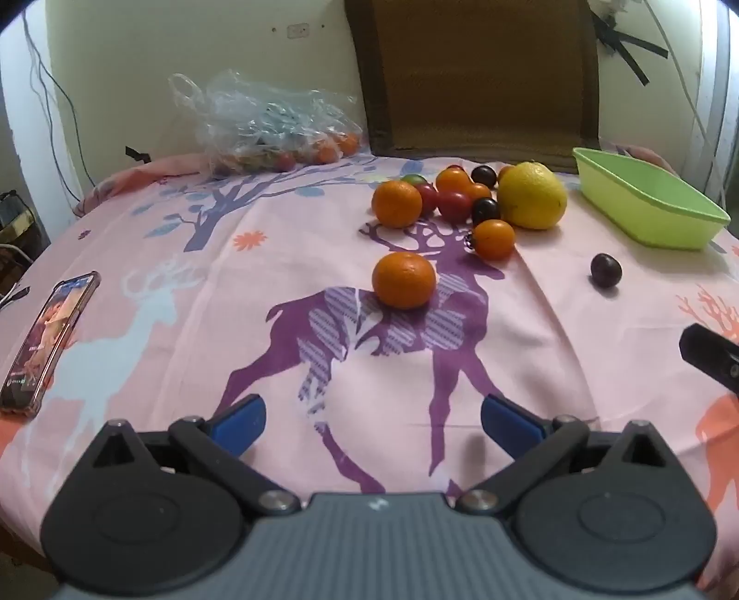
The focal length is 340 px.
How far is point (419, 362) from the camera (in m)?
0.178
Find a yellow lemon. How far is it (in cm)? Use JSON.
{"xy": [532, 199], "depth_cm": 24.9}
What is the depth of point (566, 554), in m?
0.041
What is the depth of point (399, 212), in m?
0.264
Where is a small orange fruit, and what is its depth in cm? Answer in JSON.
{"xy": [493, 238], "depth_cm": 22.7}
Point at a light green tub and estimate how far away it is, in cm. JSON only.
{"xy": [652, 205], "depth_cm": 21.9}
